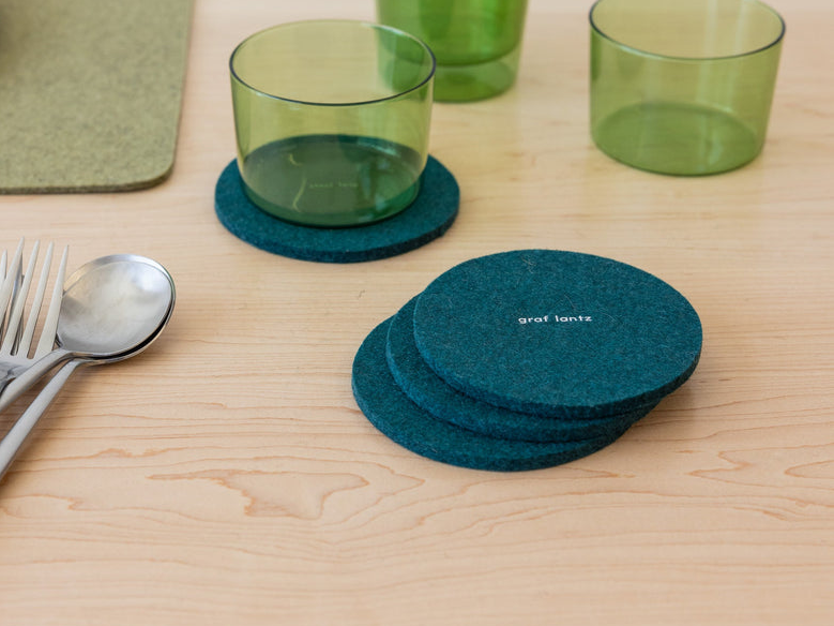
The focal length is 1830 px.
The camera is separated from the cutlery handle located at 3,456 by 60.1 cm.
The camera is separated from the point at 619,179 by 76.4 cm.
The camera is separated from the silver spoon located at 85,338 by 65.9 cm.
